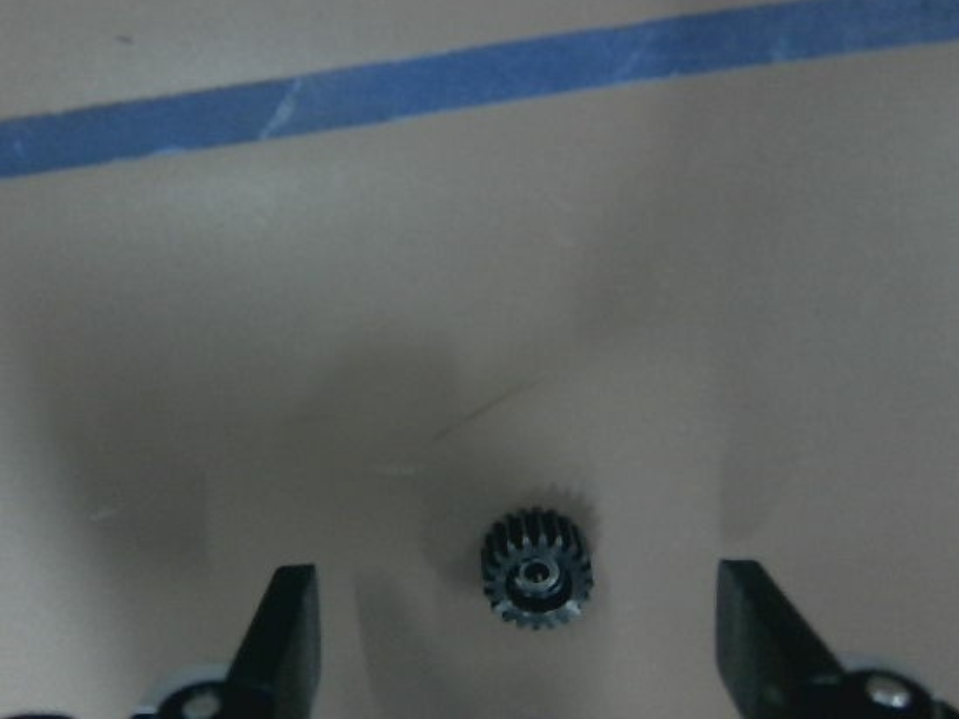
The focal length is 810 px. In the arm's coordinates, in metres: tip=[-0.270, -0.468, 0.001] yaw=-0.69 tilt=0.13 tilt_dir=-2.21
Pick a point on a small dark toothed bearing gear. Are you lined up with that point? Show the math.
Small dark toothed bearing gear: pixel (537, 571)
Going straight down, the gripper lands at: (513, 592)
Gap right in the picture ≈ 0.005 m
Gap up in the picture ≈ 0.002 m
Picture right, in the arm's axes = (cos(yaw), sin(yaw)) = (cos(-0.69), sin(-0.69)) = (0.771, -0.637)
Picture up, in the arm's axes = (-sin(yaw), cos(yaw)) = (0.637, 0.771)
Move = gap right × picture right + gap up × picture up = 0.005 × (0.771, -0.637) + 0.002 × (0.637, 0.771) = (0.005, -0.002) m
Goal = tip + move = (-0.270, -0.468) + (0.005, -0.002) = (-0.265, -0.470) m
Distance to move = √(0.005² + (-0.002)²) = 0.005 m
Lined up (within 0.02 m)? 0.005 < 0.02, so yes
